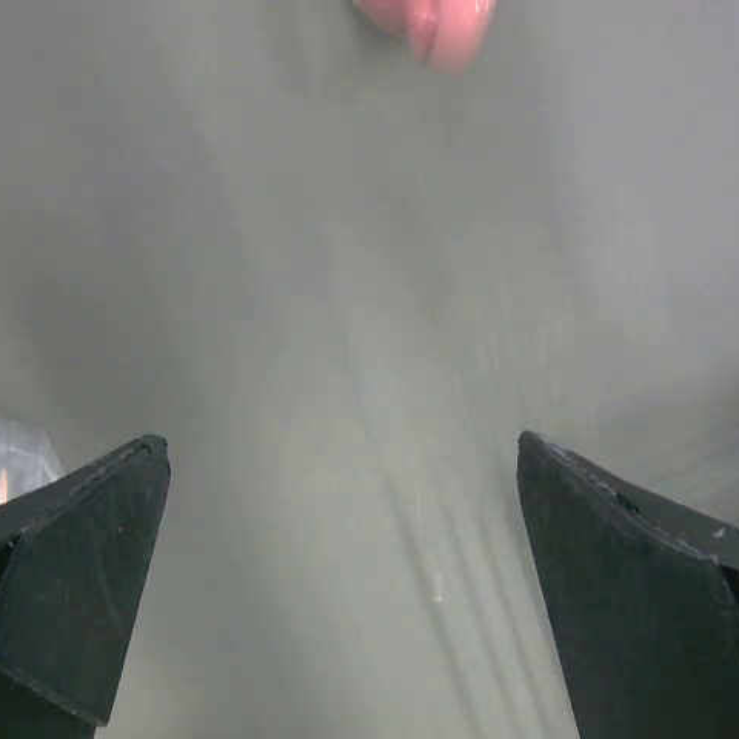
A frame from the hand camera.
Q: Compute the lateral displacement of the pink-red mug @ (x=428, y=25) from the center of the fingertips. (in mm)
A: 40 mm right to line up with the pink-red mug @ (x=428, y=25).
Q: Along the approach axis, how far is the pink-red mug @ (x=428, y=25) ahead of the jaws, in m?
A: Estimated 0.219 m.
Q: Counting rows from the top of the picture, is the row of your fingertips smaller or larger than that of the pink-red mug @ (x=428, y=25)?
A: The row number is larger for the fingertips.
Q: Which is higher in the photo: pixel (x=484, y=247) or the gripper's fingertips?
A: In the photo, pixel (x=484, y=247) appears higher than the gripper's fingertips.
